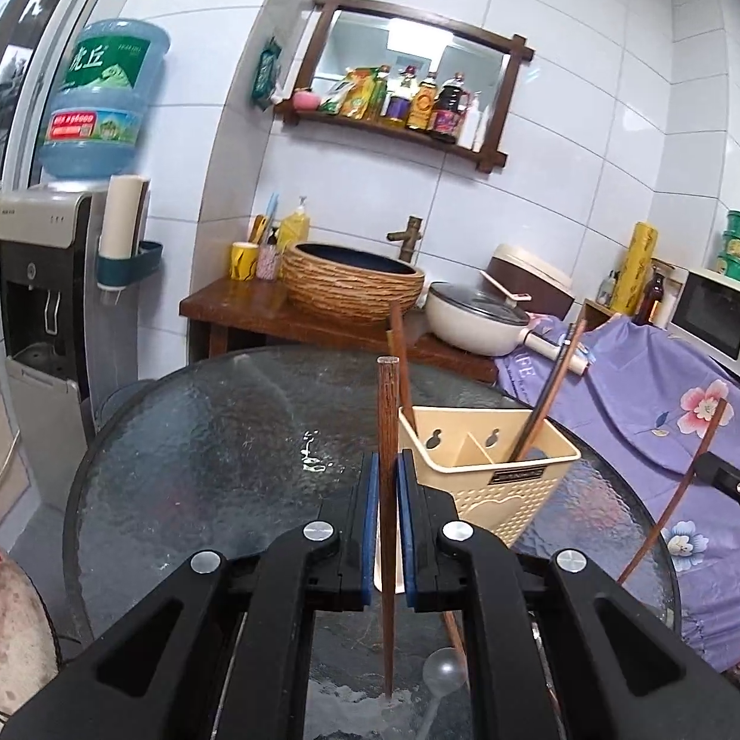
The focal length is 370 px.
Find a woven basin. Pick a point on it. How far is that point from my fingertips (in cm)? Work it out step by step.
Where the fingertips would meet: pixel (389, 460), depth: about 13.1 cm
Woven basin: pixel (332, 280), depth: about 81.2 cm
Forward = object depth - fingertip depth = 81.2 - 13.1 = 68.1 cm
Right of the fingertips: about -13.1 cm
Down from the fingertips: about -22.8 cm
Total distance = sqrt(forward^2 + right^2 + down^2) = sqrt(68.1^2 + (-13.1)^2 + (-22.8)^2) = 73.0 cm
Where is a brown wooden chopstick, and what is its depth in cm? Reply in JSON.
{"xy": [690, 471], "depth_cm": 18.3}
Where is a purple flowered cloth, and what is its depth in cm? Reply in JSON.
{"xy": [644, 404], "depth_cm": 81.0}
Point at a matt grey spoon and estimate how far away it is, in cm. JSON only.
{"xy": [444, 671], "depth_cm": 20.9}
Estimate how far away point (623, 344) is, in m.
1.005
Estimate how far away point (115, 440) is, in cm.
33.3
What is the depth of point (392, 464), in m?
0.110
